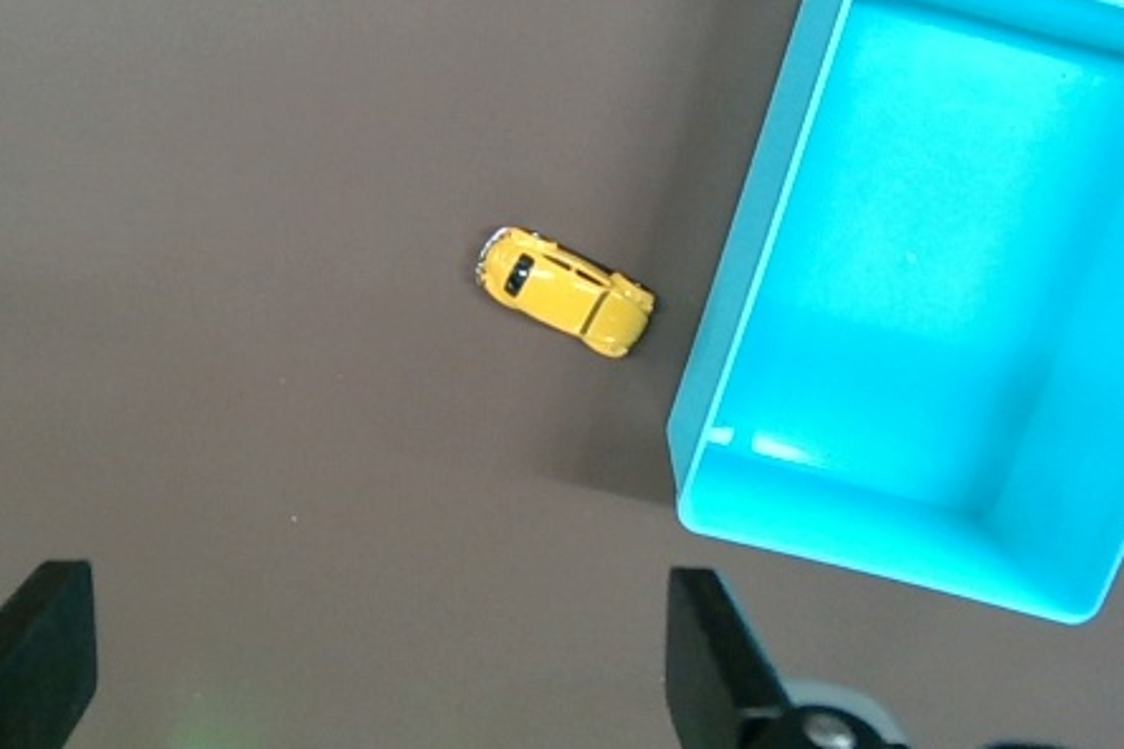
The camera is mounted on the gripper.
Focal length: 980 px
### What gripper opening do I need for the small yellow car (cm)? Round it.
4 cm

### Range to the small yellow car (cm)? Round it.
58 cm

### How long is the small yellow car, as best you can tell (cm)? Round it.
11 cm

